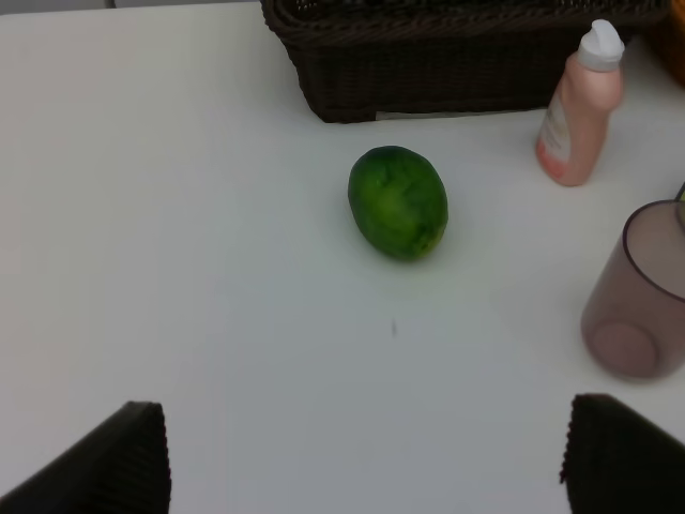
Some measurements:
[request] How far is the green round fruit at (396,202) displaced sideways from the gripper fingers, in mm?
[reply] The lateral shift required before the jaws line up with the green round fruit at (396,202) is 30 mm right.
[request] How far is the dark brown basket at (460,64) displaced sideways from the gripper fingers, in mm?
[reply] The lateral shift required before the jaws line up with the dark brown basket at (460,64) is 83 mm right.
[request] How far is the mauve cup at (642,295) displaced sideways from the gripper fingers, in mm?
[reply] The lateral shift required before the jaws line up with the mauve cup at (642,295) is 148 mm right.
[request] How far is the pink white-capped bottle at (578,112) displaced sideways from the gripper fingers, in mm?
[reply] The lateral shift required before the jaws line up with the pink white-capped bottle at (578,112) is 154 mm right.
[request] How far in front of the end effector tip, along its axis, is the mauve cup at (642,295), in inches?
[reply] To be level with the mauve cup at (642,295), the gripper must still advance 7.8 in.
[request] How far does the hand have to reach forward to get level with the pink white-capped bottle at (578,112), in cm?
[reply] The forward distance from the fingertips along the tool axis to the pink white-capped bottle at (578,112) is 34.3 cm.
